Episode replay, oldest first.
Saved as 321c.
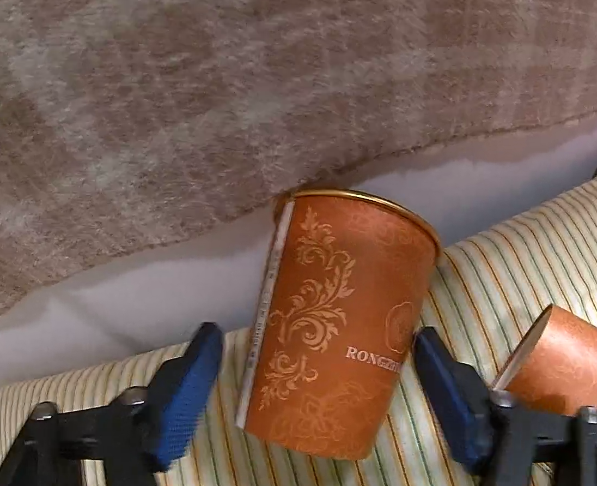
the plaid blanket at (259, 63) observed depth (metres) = 0.051
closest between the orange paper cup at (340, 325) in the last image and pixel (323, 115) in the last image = pixel (323, 115) in the last image
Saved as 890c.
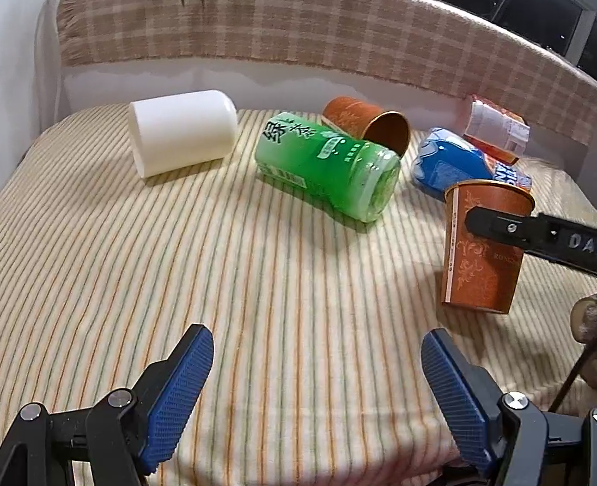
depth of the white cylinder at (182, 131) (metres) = 0.272
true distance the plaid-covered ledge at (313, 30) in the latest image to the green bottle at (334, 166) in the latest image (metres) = 0.244
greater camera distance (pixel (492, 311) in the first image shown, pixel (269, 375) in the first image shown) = pixel (492, 311) in the first image shown
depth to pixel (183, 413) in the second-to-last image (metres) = 0.072
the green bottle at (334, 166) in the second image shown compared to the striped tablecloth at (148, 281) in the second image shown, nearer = striped tablecloth
